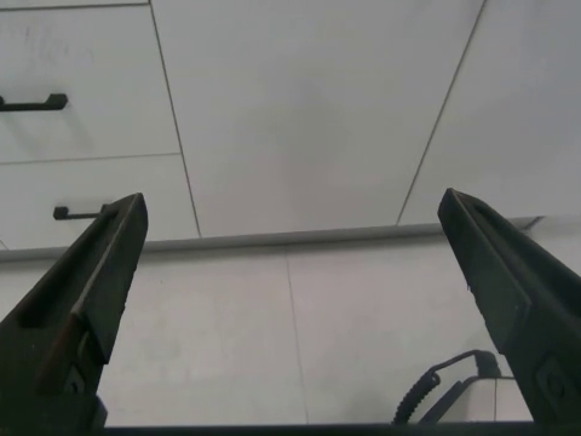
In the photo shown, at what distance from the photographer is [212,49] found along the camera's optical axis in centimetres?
48.5

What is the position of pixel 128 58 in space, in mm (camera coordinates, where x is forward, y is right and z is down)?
(478, -199, -196)

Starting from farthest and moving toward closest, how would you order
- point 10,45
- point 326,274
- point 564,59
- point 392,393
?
point 326,274, point 392,393, point 564,59, point 10,45

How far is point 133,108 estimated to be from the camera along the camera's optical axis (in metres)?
0.530

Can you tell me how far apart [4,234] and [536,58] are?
2.979ft

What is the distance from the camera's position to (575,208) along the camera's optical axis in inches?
34.79

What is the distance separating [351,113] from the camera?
59.2 cm

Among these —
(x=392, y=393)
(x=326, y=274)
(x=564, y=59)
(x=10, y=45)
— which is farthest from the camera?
(x=326, y=274)

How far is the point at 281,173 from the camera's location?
0.665 metres

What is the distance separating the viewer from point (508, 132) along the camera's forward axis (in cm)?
67.2

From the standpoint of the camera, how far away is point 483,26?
521 mm

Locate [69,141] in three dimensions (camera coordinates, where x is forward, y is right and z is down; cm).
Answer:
(55.5, -32.0, -11.1)

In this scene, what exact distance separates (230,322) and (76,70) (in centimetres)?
50.8

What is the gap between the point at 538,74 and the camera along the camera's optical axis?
59.3cm

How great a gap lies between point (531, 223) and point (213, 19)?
88.1 cm

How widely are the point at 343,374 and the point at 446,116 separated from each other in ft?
1.556

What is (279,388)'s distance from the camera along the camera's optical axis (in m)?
0.703

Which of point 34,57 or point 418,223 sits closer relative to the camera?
point 34,57

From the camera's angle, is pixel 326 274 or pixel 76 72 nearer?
pixel 76 72

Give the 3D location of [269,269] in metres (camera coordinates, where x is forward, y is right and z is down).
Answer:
(0.852, -0.047, 0.111)

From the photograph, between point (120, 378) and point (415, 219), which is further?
point (415, 219)

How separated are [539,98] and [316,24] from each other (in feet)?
1.249

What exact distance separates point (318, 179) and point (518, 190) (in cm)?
41.1
